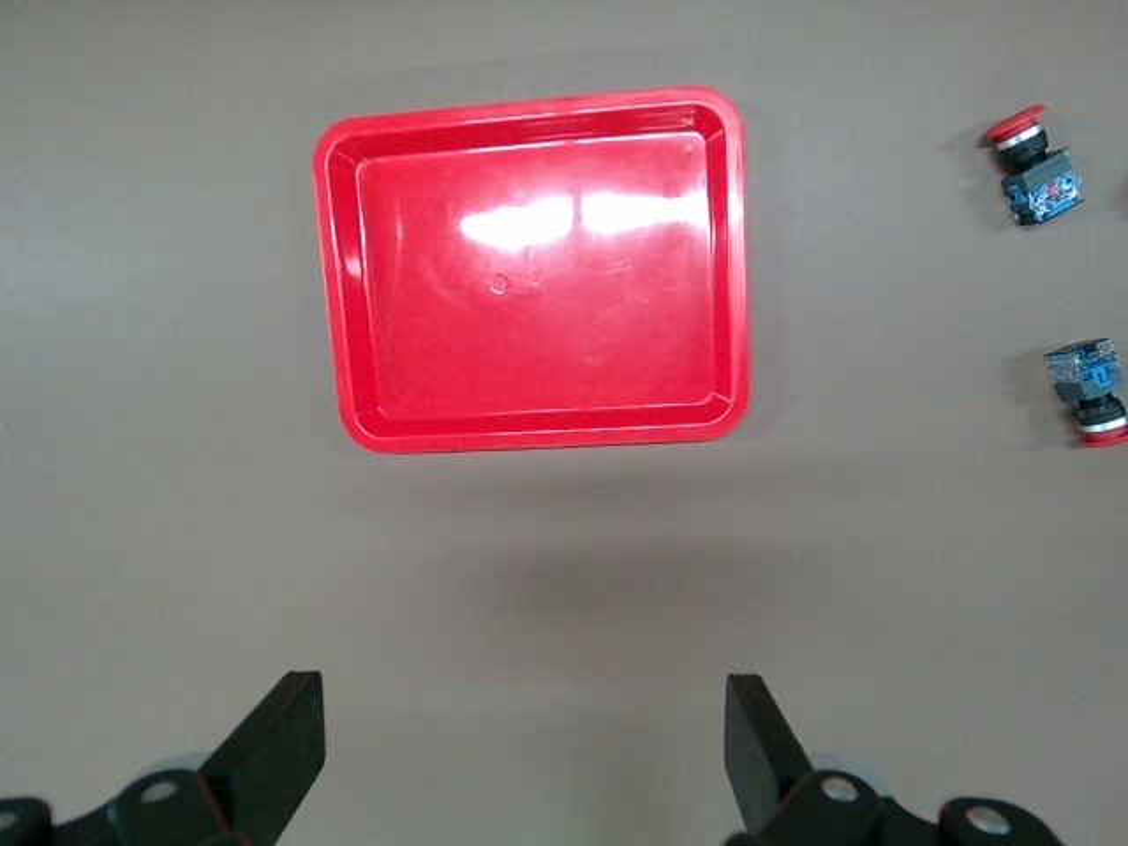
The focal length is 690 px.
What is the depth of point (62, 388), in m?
0.613
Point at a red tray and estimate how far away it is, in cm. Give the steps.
Position in the image: (538, 267)
Edge pixels: (327, 290), (745, 260)
Apparent span = sqrt((745 - 327)^2 + (290 - 260)^2) = 419 px
True span ≈ 33.2 cm
Distance = focal length * true span / apparent span = 690 * 33.2 / 419 = 54.7 cm
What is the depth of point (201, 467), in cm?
61.2
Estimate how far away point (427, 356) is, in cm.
57.6
